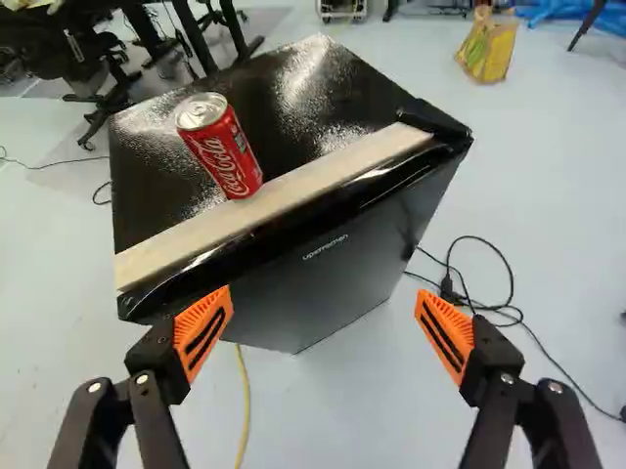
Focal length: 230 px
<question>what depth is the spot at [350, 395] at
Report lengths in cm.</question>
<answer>Maybe 86.1 centimeters.</answer>
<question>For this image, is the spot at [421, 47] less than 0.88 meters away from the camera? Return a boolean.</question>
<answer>false</answer>
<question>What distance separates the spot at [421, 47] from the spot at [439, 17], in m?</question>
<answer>That's roughly 0.659 meters.</answer>
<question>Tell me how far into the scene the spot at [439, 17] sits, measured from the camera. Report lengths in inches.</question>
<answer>The depth is 87.6 inches.</answer>
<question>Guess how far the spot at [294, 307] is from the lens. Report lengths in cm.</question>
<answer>It's about 47.8 centimeters away.</answer>
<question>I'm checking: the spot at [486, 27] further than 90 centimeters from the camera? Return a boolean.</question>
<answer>true</answer>
